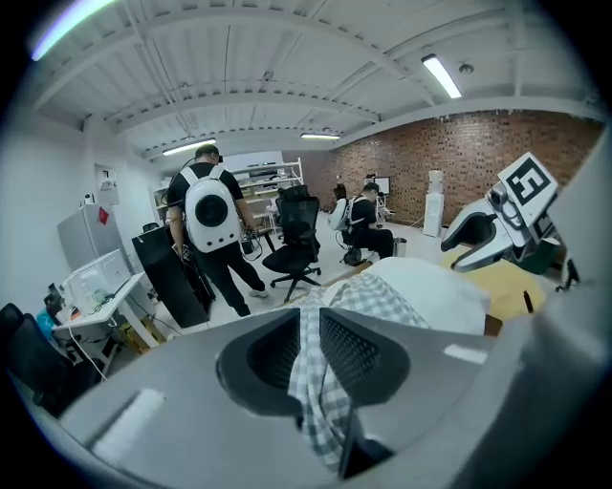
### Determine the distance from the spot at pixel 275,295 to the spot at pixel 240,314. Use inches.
16.7 in

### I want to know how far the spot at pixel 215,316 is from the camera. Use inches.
48.6 in

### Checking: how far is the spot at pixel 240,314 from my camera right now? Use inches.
47.0 in

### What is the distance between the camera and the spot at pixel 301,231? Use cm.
150.2 cm

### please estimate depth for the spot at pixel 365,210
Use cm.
152.4 cm

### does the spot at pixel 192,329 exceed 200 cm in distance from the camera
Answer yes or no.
no

